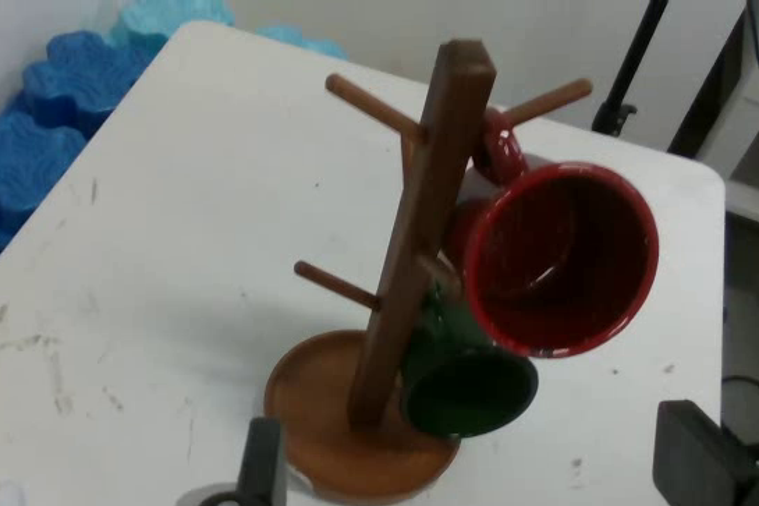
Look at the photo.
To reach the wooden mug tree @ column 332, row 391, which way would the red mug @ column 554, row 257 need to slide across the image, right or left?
left

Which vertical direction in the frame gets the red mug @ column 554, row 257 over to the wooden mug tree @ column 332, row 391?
down

